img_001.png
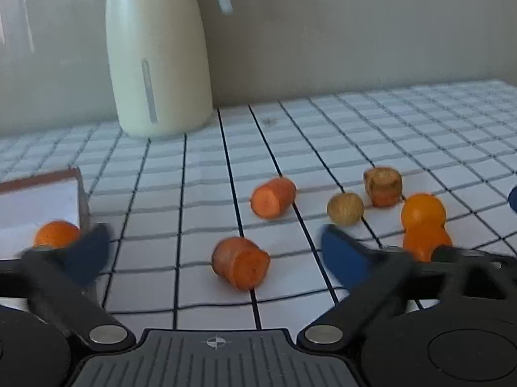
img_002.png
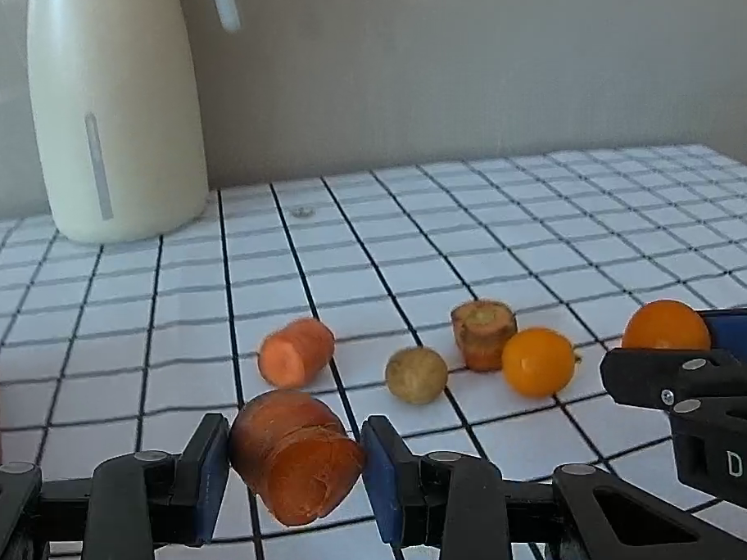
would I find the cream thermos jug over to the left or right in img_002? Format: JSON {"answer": "left"}
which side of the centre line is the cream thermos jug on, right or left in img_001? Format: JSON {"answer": "left"}
